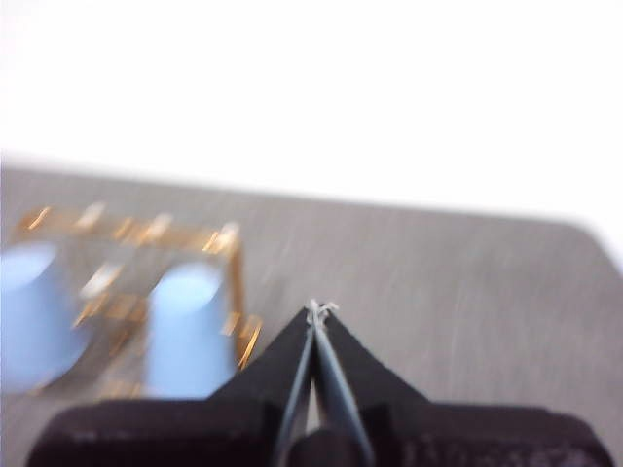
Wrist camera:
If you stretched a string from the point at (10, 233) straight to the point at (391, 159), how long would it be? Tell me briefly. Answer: Somewhere around 65.1 centimeters.
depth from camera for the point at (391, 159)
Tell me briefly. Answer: It's 81.2 centimeters away.
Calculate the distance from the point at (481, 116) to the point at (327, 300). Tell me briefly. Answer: 42.1 centimeters or so.
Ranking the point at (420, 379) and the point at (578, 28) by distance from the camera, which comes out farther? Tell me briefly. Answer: I'd go with the point at (578, 28).
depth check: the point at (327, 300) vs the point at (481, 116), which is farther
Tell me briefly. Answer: It would be the point at (481, 116).
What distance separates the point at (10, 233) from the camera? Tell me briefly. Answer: The point at (10, 233) sits about 70.1 centimeters away.
